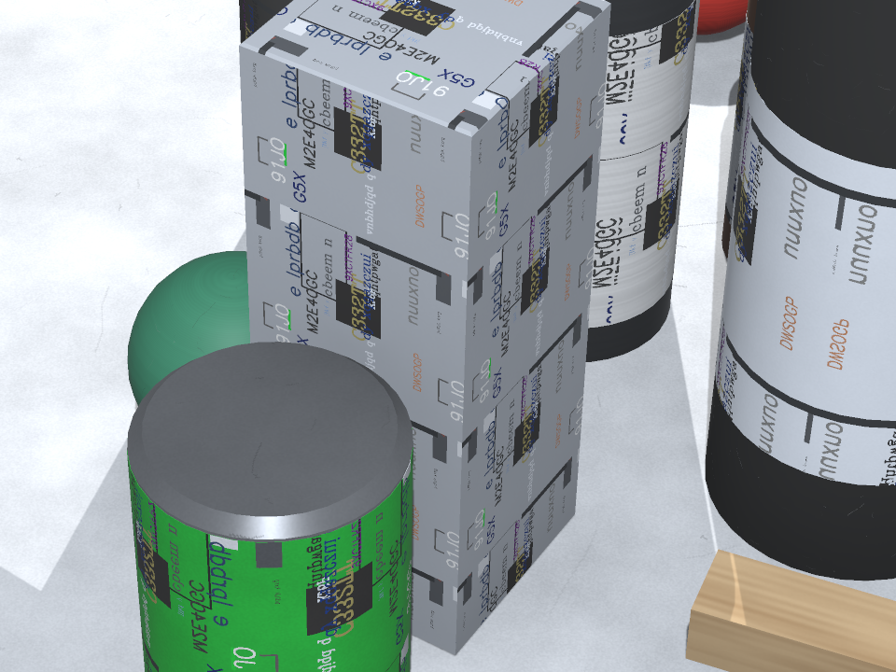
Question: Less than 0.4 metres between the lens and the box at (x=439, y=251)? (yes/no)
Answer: no

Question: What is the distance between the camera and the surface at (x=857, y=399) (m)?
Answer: 0.769

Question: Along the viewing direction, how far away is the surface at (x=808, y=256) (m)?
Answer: 0.745

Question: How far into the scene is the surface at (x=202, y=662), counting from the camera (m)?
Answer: 0.713

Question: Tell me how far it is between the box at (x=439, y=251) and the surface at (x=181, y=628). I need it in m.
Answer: 0.120

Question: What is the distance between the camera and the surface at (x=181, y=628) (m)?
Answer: 0.709

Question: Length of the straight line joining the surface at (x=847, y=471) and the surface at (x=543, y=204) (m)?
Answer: 0.135

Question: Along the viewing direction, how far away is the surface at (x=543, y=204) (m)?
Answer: 0.721

